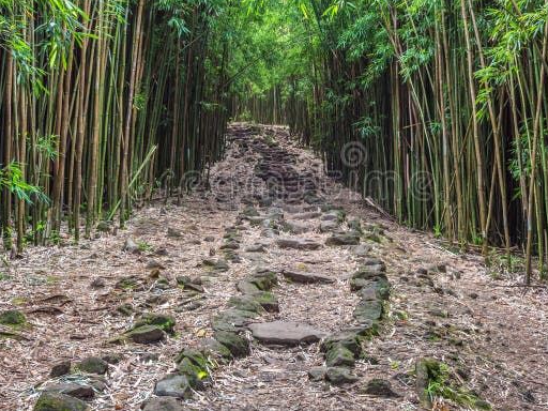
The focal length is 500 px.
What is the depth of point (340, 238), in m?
4.164
